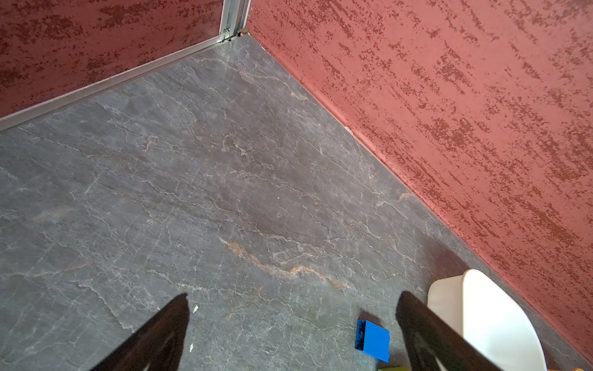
distance from camera to the spot at (416, 113)?
A) 678 mm
B) 371 mm
C) 203 mm
B)

Of the two, the spot at (382, 130) and the spot at (534, 87), which is closest to the camera?
A) the spot at (382, 130)
B) the spot at (534, 87)
B)

What is the depth separation between the spot at (302, 296) and the spot at (179, 37), the farther of the two?
A) 63 mm
B) 23 mm
C) 38 mm
D) 104 mm
D)

